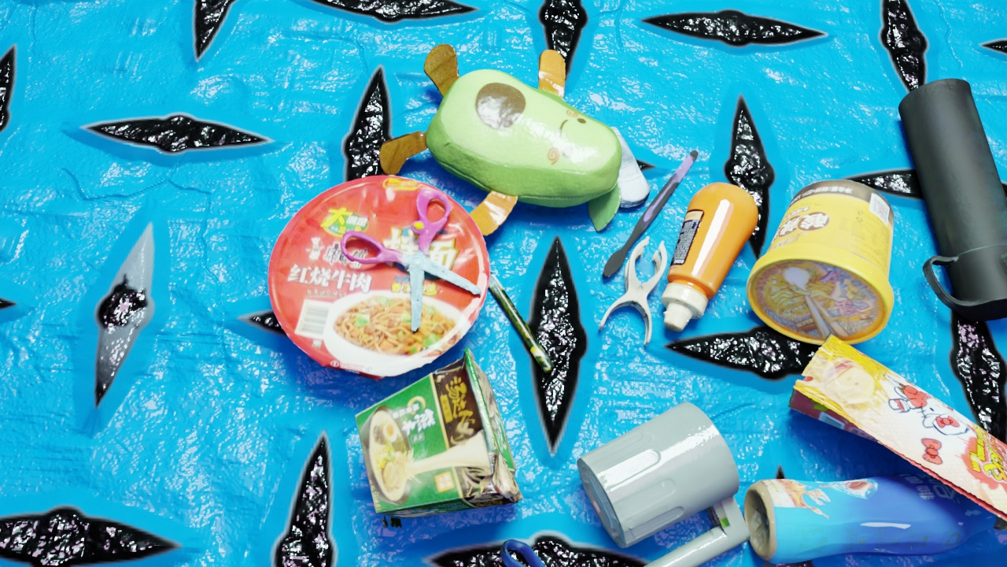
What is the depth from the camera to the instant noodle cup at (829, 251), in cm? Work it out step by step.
Opposite edges: (819, 181), (819, 344)
Actual size across the line of sight: about 14.9 cm
Size in pixels = 344 - 181 = 163 px
Focal length: about 720 px
Distance = focal length * actual size / size in pixels = 720 * 14.9 / 163 = 65.8 cm
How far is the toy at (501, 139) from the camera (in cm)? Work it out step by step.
Opposite edges: (379, 153), (622, 153)
Actual size across the line of sight: about 24.0 cm
Size in pixels = 622 - 379 = 243 px
Distance = focal length * actual size / size in pixels = 720 * 24.0 / 243 = 71.1 cm
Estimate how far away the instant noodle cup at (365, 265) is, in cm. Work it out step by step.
Opposite edges: (267, 279), (489, 279)
Actual size across the line of sight: about 20.2 cm
Size in pixels = 489 - 267 = 222 px
Distance = focal length * actual size / size in pixels = 720 * 20.2 / 222 = 65.5 cm
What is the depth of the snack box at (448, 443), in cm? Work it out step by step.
Opposite edges: (465, 349), (501, 504)
Actual size across the line of sight: about 12.8 cm
Size in pixels = sqrt((501 - 465)^2 + (504 - 349)^2) = 159 px
Distance = focal length * actual size / size in pixels = 720 * 12.8 / 159 = 58.0 cm
